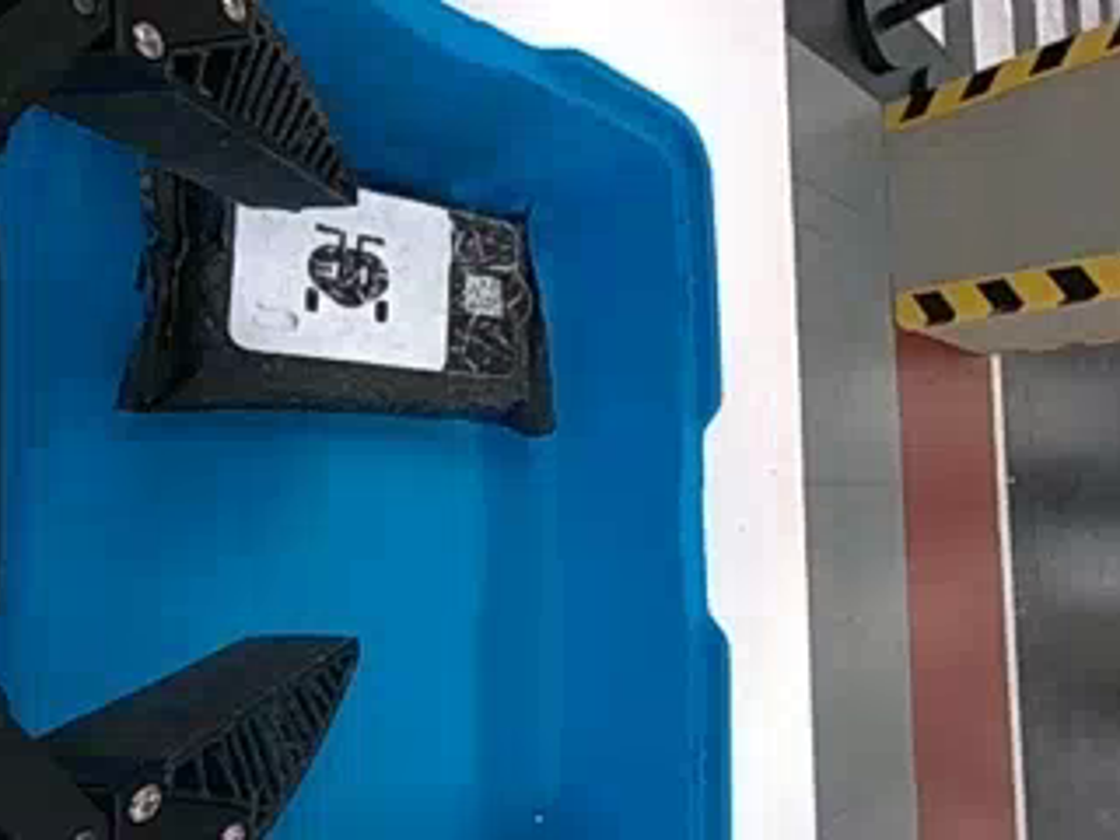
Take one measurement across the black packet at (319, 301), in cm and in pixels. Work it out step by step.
Actual size: about 13.7 cm
Opposite edges: (144, 291), (539, 315)
Apparent size = sqrt((539 - 144)^2 + (315 - 291)^2) = 396 px
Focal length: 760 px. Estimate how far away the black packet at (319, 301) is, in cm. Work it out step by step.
Distance from the camera = focal length * actual size / apparent size = 760 * 13.7 / 396 = 26.3 cm
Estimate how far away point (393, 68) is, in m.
0.24
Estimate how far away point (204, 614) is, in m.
0.23
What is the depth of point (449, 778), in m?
0.29
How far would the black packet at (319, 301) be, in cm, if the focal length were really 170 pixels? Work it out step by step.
Distance from the camera = focal length * actual size / apparent size = 170 * 13.7 / 396 = 5.9 cm
